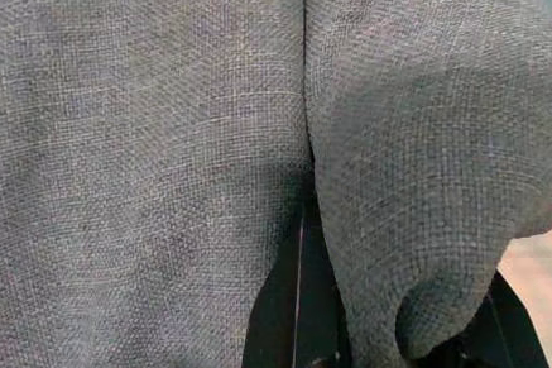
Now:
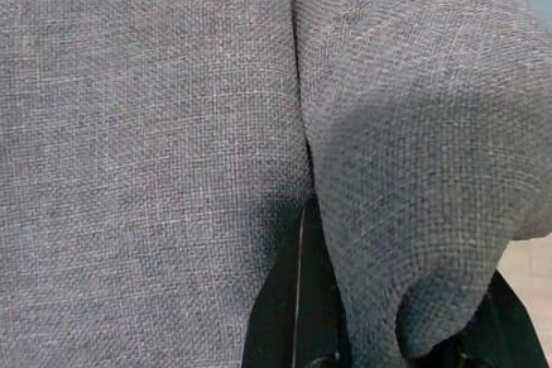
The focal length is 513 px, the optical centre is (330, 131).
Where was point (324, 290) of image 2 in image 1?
on the gripper
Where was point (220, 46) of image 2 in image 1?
moved
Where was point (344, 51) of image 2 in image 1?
moved
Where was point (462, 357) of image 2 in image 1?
on the gripper
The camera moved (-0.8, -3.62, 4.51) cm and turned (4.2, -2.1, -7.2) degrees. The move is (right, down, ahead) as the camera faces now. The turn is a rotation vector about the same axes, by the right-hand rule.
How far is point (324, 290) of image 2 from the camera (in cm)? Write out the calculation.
Match in image 1: it moves with the camera, so can't triangulate
Depth: about 7.0 cm
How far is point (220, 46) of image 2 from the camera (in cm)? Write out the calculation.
Match in image 1: it moved, so can't triangulate
Depth: about 10.6 cm
